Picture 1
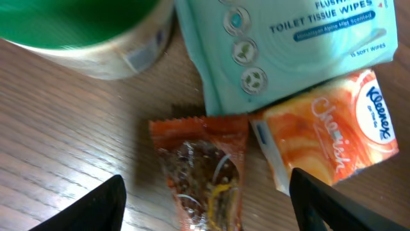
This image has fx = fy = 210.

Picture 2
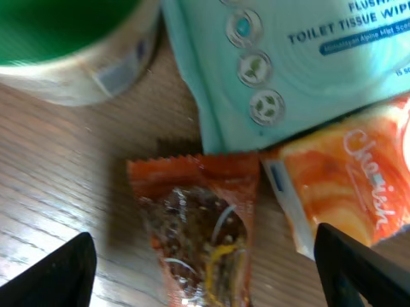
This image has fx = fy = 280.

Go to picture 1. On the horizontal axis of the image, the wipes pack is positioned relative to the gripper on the right.
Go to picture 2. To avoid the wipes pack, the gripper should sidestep left.
